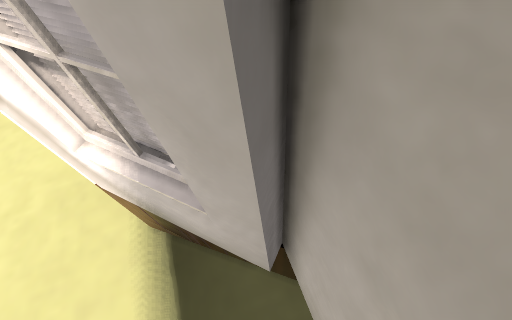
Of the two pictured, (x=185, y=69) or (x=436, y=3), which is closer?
(x=436, y=3)

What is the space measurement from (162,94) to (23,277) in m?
3.025

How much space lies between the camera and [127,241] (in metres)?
2.424

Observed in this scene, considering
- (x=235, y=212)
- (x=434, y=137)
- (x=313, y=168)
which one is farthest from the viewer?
(x=235, y=212)

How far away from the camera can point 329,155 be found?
0.406 metres

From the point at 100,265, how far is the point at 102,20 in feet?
8.628

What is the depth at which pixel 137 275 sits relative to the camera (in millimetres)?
2243

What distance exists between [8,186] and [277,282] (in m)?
3.248

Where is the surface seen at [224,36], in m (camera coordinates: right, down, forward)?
(-0.032, -0.125, 0.252)

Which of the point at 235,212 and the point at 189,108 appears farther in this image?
the point at 235,212

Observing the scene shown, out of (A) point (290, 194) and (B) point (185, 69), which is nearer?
(B) point (185, 69)

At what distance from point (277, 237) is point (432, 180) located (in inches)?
39.13

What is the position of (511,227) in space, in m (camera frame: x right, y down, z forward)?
(0.169, 0.045, 0.165)

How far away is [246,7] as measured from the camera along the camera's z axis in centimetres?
26.0

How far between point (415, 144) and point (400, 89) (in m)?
0.050

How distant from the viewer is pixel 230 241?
1.151 metres

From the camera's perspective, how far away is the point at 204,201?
0.794 metres

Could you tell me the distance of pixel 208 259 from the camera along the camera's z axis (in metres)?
2.272

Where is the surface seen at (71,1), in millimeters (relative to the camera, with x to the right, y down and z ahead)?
(-233, -200, 314)

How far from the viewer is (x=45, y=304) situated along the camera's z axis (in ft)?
7.116

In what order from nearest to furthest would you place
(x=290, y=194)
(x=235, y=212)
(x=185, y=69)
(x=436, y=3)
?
(x=436, y=3), (x=185, y=69), (x=235, y=212), (x=290, y=194)

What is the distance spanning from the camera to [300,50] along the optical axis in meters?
0.384

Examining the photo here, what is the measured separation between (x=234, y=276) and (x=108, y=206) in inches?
61.21
